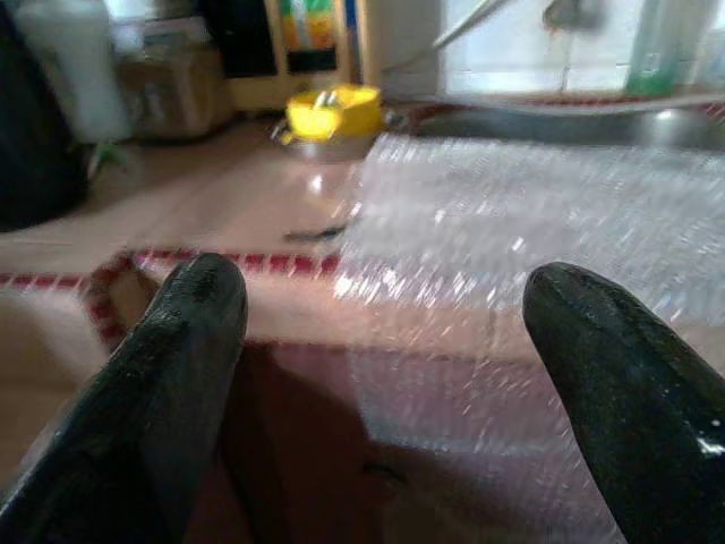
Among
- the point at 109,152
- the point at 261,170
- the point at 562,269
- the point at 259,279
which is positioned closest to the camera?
the point at 562,269

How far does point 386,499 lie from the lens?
55.3cm

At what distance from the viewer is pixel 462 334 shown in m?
0.31

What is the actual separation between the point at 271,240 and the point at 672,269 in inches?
10.74

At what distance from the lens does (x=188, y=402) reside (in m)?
0.07

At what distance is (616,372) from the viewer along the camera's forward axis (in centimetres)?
7.2

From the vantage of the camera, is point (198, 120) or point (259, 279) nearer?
point (259, 279)

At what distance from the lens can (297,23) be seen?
0.61 meters

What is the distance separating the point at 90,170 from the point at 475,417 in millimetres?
507

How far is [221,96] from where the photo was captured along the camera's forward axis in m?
0.64

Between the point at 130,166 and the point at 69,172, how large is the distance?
117 millimetres

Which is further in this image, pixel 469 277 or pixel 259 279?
pixel 259 279

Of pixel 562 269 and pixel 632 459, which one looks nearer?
pixel 632 459

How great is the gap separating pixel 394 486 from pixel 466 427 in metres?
0.19

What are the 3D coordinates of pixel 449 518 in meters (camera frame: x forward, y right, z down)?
(0.543, 0.097, 0.293)

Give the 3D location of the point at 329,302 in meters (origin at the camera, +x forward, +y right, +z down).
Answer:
(0.334, -0.028, 0.022)

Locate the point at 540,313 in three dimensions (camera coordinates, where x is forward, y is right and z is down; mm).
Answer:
(99, 37, 9)

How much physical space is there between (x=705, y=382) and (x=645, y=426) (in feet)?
0.03

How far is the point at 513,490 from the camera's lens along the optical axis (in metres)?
0.47

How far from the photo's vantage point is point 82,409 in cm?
5.8

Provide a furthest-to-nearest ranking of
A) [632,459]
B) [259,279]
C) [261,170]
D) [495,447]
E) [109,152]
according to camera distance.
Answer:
[109,152], [261,170], [495,447], [259,279], [632,459]

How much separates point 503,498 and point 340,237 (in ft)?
1.14

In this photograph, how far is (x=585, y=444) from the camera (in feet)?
0.27
